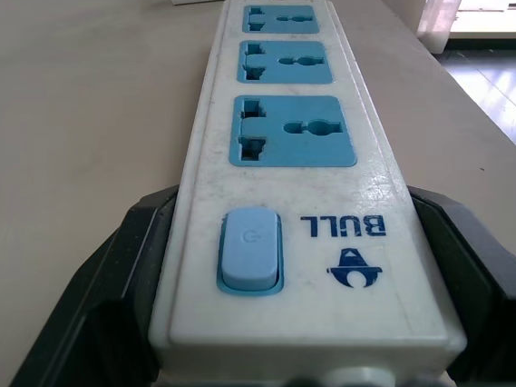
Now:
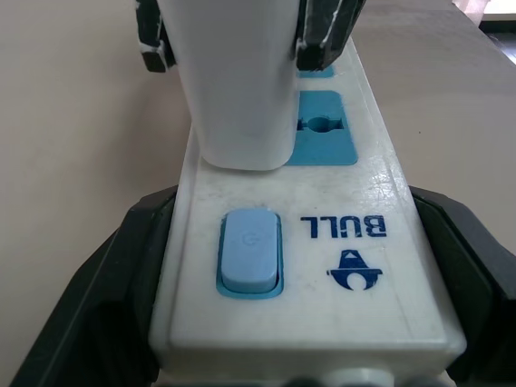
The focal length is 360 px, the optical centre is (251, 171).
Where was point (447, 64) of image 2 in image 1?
[429, 76]
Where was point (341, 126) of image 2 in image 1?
[340, 130]
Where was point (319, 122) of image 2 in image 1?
[318, 125]
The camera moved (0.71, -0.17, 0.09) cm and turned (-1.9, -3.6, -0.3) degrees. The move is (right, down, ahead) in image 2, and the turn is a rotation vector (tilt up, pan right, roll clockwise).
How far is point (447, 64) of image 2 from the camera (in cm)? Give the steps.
Match in image 1: (429, 76)
Lens distortion: small
Corrected for the turn = (429, 76) rotated by (1.9, 3.6, 0.3) degrees = (461, 61)
Parallax in x = 461 − 447 = 14 px
Pixels from centre = 461 − 251 = 210 px
Depth = (focal length × move right − pixels from centre × move ahead) / parallax = (360 × 0.71 − 210 × 0.09) / 14 = (255.6 − 18.9) / 14 = 236.7 / 14 = 16.9 cm
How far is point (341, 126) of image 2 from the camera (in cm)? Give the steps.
Match in image 1: (340, 130)
Lens distortion: small
Corrected for the turn = (340, 130) rotated by (1.9, 3.6, 0.3) degrees = (365, 118)
Parallax in x = 365 − 341 = 24 px
Pixels from centre = 365 − 251 = 114 px
Depth = (focal length × move right − pixels from centre × move ahead) / parallax = (360 × 0.71 − 114 × 0.09) / 24 = (255.6 − 10.26) / 24 = 245.34 / 24 = 10.2 cm
